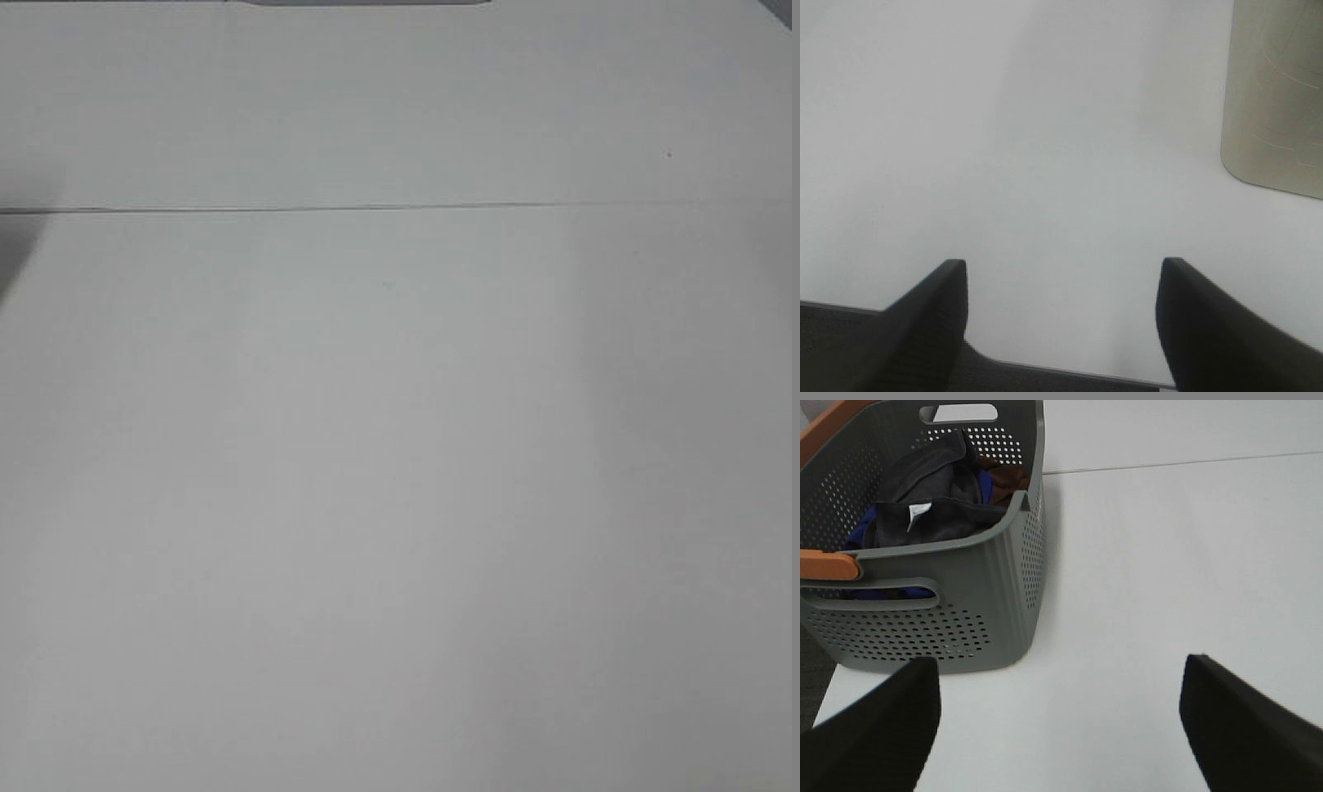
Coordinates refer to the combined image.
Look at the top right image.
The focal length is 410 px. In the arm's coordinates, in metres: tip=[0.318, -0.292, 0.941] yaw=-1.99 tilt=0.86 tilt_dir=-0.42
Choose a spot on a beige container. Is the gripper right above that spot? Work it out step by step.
Beige container: at (1277, 90)
Going straight down, the gripper lands at: (1055, 358)
Gap right in the image ≈ 0.156 m
Gap up in the image ≈ 0.164 m
Image right, in the arm's axes = (cos(yaw), sin(yaw)) = (cos(-1.99), sin(-1.99)) = (-0.407, -0.913)
Image up, in the arm's axes = (-sin(yaw), cos(yaw)) = (0.913, -0.407)
Move = gap right × image right + gap up × image up = 0.156 × (-0.407, -0.913) + 0.164 × (0.913, -0.407) = (0.086, -0.209) m
Target = tip + move = (0.318, -0.292) + (0.086, -0.209) = (0.404, -0.501) m
Distance to move = √(0.086² + (-0.209)²) = 0.226 m
Lined up (within 0.02 m)? 0.226 ≥ 0.02, so no
